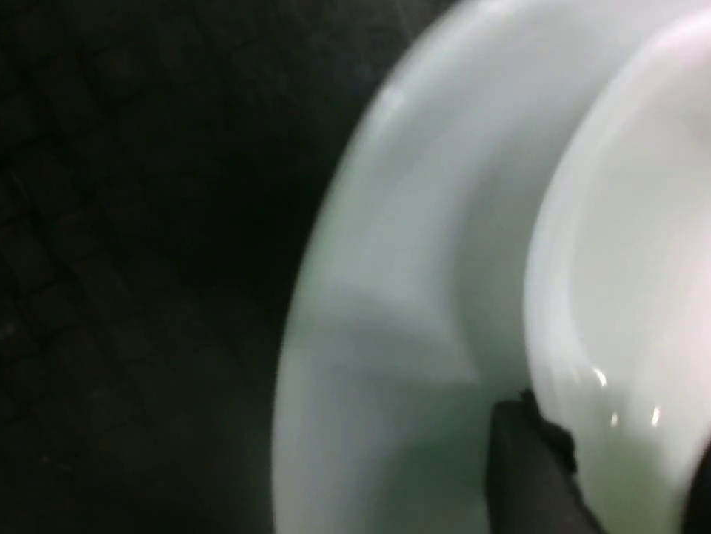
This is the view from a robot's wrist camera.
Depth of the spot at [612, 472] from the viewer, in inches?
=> 4.3 in.
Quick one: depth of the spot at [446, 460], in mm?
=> 125 mm.
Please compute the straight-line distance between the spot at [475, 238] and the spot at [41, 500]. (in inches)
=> 3.9 in.
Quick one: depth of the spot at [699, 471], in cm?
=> 10.7 cm.
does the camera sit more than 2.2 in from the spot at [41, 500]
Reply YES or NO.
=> YES.
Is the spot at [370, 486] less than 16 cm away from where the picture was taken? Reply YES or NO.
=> YES.
